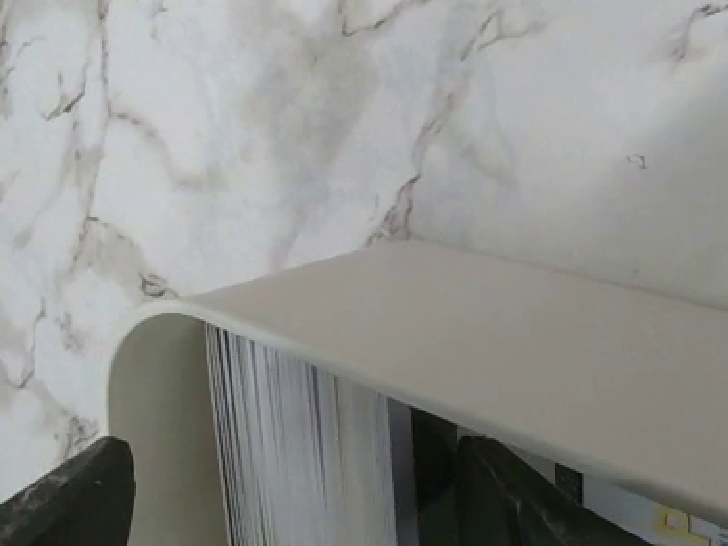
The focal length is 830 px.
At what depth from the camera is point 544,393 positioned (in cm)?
12.8

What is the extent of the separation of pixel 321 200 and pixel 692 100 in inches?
3.87

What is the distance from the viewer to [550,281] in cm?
18.0

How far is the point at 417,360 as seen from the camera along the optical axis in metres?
0.136

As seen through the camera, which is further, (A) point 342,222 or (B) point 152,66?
(B) point 152,66

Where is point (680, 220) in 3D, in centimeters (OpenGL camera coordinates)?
(6.4, 1.0, -17.1)

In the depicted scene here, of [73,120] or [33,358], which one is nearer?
[73,120]

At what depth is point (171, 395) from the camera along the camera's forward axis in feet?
0.574

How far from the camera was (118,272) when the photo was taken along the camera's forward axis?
0.292 meters

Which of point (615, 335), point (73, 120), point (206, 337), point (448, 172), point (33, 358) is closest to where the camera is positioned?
point (615, 335)

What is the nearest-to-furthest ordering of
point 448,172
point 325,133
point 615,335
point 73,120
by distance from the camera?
1. point 615,335
2. point 448,172
3. point 325,133
4. point 73,120

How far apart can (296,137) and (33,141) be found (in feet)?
0.425

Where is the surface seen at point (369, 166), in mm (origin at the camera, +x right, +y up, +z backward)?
(1, 27, -216)

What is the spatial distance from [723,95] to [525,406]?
0.259 feet

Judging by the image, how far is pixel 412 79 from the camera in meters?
0.203

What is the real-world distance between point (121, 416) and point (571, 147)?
0.363 feet

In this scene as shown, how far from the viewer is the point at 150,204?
0.896 feet

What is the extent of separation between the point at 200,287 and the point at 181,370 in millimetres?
95

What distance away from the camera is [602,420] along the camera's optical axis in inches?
4.74

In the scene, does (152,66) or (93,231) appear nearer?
(152,66)

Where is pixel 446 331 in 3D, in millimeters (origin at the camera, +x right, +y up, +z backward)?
(15, -11, -150)

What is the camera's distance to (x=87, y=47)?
0.902 ft
